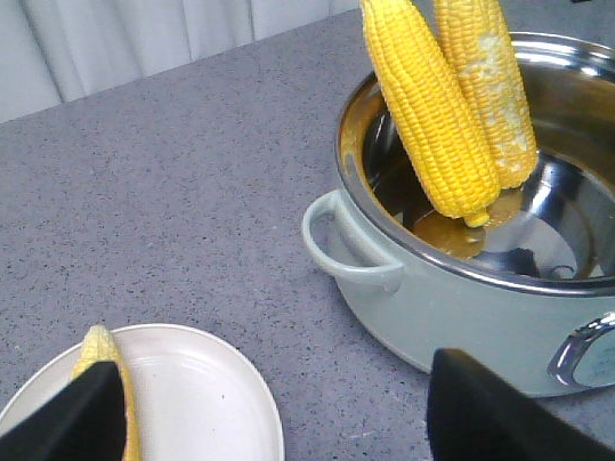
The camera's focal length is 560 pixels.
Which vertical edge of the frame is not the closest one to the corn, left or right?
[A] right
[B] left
[B]
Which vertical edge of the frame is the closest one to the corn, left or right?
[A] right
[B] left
[A]
